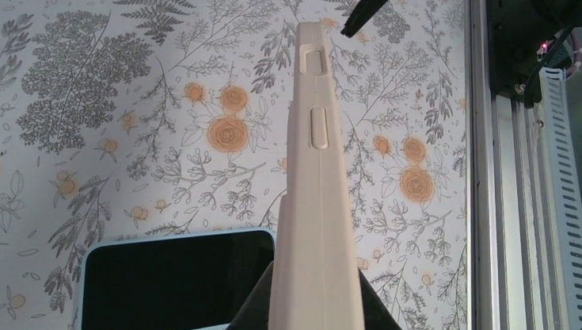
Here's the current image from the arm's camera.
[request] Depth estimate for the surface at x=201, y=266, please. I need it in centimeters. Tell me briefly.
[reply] Looks like 28.3cm.
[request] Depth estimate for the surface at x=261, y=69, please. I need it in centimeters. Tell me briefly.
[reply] Looks like 37.1cm.
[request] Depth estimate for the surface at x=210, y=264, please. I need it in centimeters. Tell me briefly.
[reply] Looks like 28.5cm.
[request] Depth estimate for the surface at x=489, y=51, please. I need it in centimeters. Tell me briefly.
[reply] Looks like 44.4cm.
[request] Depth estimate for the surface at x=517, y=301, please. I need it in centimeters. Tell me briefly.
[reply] Looks like 33.6cm.
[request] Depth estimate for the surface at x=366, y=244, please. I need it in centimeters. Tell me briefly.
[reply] Looks like 32.8cm.
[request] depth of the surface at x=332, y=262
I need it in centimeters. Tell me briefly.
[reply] Maybe 6.2cm.
